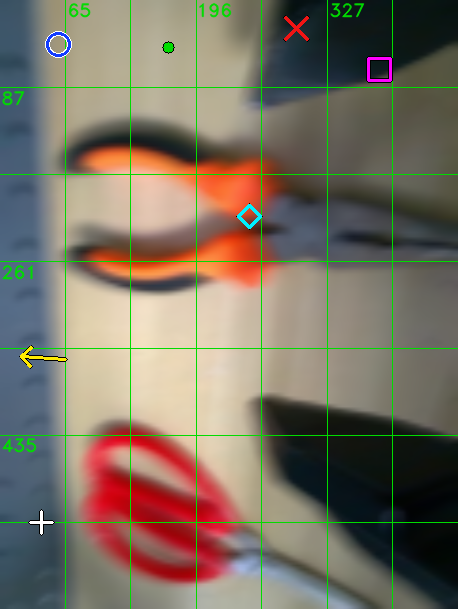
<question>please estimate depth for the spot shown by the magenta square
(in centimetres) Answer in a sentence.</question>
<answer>Seen from the camera, the spot shown by the magenta square lies at a depth of 8.4 cm.</answer>
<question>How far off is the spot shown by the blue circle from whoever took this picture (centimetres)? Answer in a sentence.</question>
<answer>The spot shown by the blue circle is at a depth of 16.5 cm.</answer>
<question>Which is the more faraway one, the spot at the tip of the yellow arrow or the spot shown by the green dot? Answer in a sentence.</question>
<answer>Of the spot at the tip of the yellow arrow and the spot shown by the green dot, the more distant from the viewpoint is the spot at the tip of the yellow arrow.</answer>
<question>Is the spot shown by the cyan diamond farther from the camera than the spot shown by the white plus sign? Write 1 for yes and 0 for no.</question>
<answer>0</answer>
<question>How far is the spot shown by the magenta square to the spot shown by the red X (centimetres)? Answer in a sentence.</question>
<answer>Taking depth into account, the spot shown by the magenta square and the spot shown by the red X are 2.2 cm apart.</answer>
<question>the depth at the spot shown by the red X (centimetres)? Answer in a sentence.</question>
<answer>Looking through the camera, the spot shown by the red X is about 7.2 cm away.</answer>
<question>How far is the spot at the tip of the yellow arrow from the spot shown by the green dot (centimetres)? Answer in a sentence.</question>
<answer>A straight line from the spot at the tip of the yellow arrow to the spot shown by the green dot would be 15.8 cm long.</answer>
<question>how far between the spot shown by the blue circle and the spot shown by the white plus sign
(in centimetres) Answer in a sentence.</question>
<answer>The distance separating the spot shown by the blue circle and the spot shown by the white plus sign is roughly 26.0 cm.</answer>
